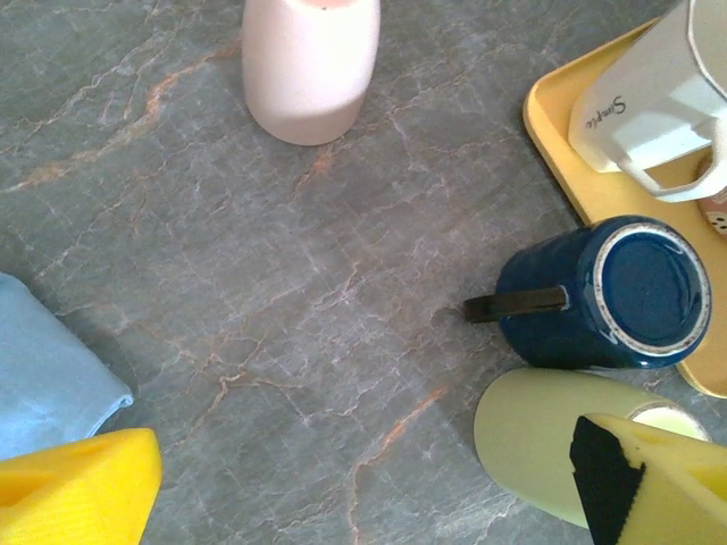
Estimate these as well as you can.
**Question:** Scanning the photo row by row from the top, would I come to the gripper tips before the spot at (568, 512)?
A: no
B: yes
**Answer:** B

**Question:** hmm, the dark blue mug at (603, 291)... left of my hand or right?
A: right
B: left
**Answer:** A

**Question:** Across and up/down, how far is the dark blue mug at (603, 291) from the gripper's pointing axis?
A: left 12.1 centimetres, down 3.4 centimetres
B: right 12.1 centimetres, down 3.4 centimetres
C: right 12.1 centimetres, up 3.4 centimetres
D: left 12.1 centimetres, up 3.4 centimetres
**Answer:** B

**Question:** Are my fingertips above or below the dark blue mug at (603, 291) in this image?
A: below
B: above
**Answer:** A

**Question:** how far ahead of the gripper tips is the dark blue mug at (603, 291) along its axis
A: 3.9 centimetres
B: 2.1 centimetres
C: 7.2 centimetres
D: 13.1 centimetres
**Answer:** D

